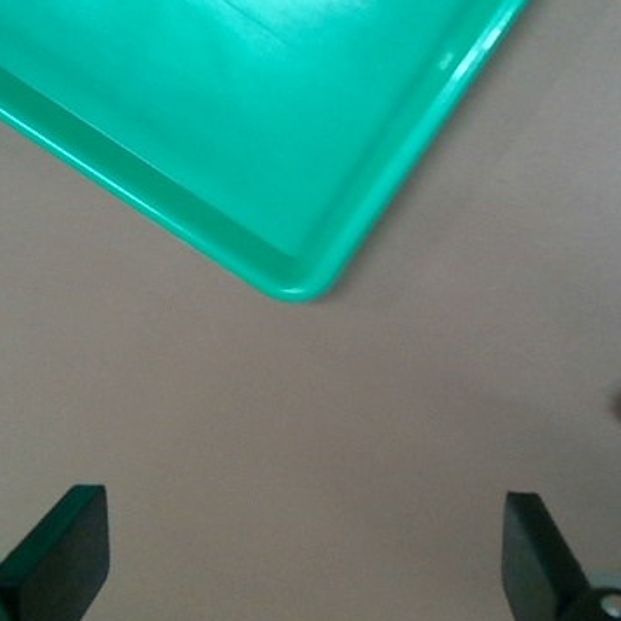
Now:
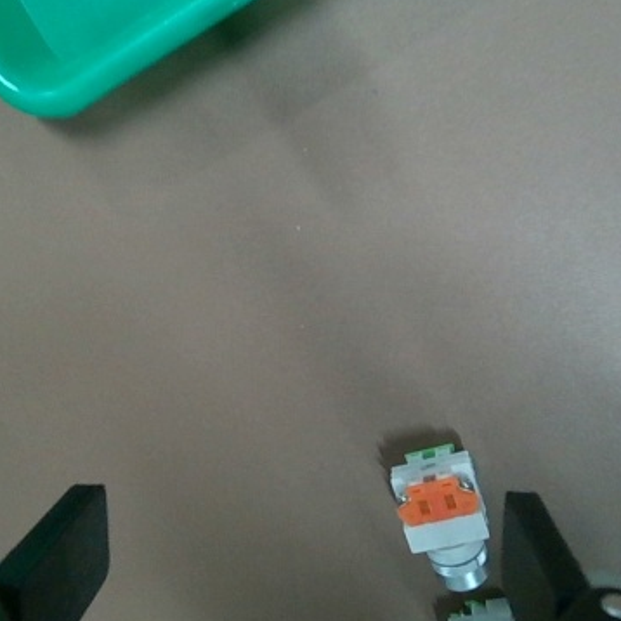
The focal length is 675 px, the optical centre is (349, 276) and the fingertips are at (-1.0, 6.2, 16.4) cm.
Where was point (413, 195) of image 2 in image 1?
[557, 232]
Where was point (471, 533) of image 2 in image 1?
out of view
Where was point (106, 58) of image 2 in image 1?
[335, 246]
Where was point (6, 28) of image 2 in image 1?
[260, 256]
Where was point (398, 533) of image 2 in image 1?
out of view
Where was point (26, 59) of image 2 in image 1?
[283, 269]
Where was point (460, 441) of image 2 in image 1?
out of view
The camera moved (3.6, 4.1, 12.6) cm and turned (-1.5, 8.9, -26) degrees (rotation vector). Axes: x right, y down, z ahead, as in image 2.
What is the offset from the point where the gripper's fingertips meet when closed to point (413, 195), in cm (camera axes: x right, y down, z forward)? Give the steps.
Same point in image 1: (557, 232)
Lens distortion: small
Without the rotation = (557, 232) rotated by (1.5, -8.9, 26) degrees = (452, 286)
Parallax in y = 286 - 195 = 91 px
Pixels from centre = 286 - 276 = 10 px
Depth = (focal length * move down - pixels from centre * move ahead) / parallax = (675 * 4.1 - 10 * 12.6) / 91 = (2767.5 - 126) / 91 = 2641.5 / 91 = 29.0 cm
Right of the camera = (x - centre x) * depth / focal length = (413 - 349) * 29.0 / 675 = 2.7 cm
Down from the camera = (y - centre y) * depth / focal length = (195 - 276) * 29.0 / 675 = -3.5 cm
Offset = (right, down, depth) - fingertips = (2.7, -3.5, 29.0) - (-1.0, 6.2, 16.4) = (3.7, -9.7, 12.6) cm
Would closing now pinch that exact spot? no
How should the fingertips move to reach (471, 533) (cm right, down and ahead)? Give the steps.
Same point in image 1: out of view, so can't triangulate
Depth by eye ~ 29.7 cm
Right of the camera = (x - centre x) * depth / focal length = (471 - 349) * 29.7 / 675 = 5.4 cm
Down from the camera = (y - centre y) * depth / focal length = (533 - 276) * 29.7 / 675 = 11.3 cm
Offset = (right, down, depth) - fingertips = (5.4, 11.3, 29.7) - (-1.0, 6.2, 16.4) = (6.4, 5.1, 13.3) cm
Would closing now pinch that exact spot? no
